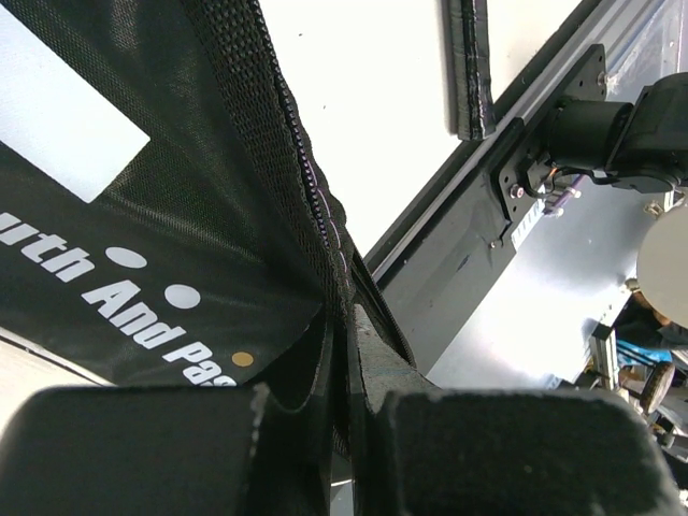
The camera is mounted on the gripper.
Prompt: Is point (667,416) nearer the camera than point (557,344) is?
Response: No.

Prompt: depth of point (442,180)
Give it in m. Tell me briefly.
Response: Somewhere near 0.351 metres.

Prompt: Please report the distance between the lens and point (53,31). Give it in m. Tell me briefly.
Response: I'd estimate 0.166 metres.

